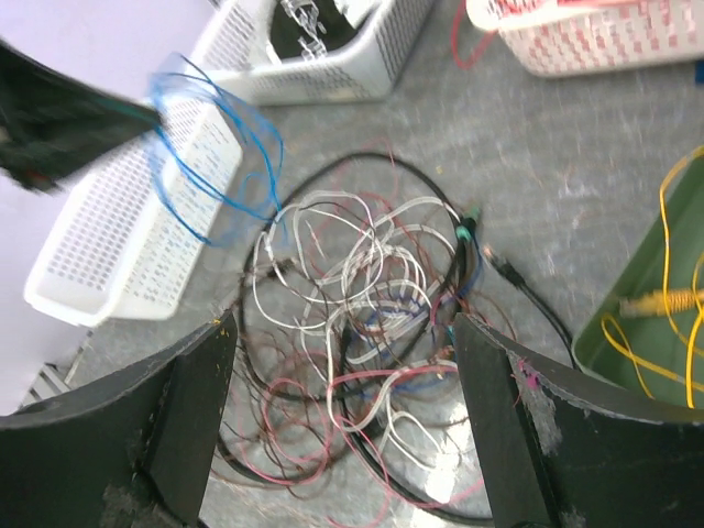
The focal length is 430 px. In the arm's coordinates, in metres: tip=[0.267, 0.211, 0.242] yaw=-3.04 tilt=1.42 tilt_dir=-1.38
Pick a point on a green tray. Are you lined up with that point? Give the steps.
Green tray: pixel (653, 341)
Where the gripper would land, going straight down: (504, 423)
Error right in the image ≈ 0.108 m
Error up in the image ≈ 0.042 m
Image right, in the arm's axes = (cos(yaw), sin(yaw)) = (cos(-3.04), sin(-3.04)) = (-0.995, -0.101)
Image up, in the arm's axes = (-sin(yaw), cos(yaw)) = (0.101, -0.995)
Move = error right × image right + error up × image up = 0.108 × (-0.995, -0.101) + 0.042 × (0.101, -0.995) = (-0.103, -0.053) m
New position = tip + move = (0.267, 0.211) + (-0.103, -0.053) = (0.164, 0.158) m
Length of the move = √((-0.103)² + (-0.053)²) = 0.116 m
Lined up (within 0.02 m)? 0.116 ≥ 0.02, so no
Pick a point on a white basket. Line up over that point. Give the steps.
White basket: pixel (556, 41)
Where the gripper would land, going straight down: (504, 423)
Error right in the image ≈ 0.111 m
Error up in the image ≈ 0.273 m
Image right, in the arm's axes = (cos(yaw), sin(yaw)) = (cos(-3.04), sin(-3.04)) = (-0.995, -0.101)
Image up, in the arm's axes = (-sin(yaw), cos(yaw)) = (0.101, -0.995)
Move = error right × image right + error up × image up = 0.111 × (-0.995, -0.101) + 0.273 × (0.101, -0.995) = (-0.083, -0.283) m
New position = tip + move = (0.267, 0.211) + (-0.083, -0.283) = (0.184, -0.072) m
Length of the move = √((-0.083)² + (-0.283)²) = 0.295 m
Lined up already (within 0.02 m)? 0.295 ≥ 0.02, so no
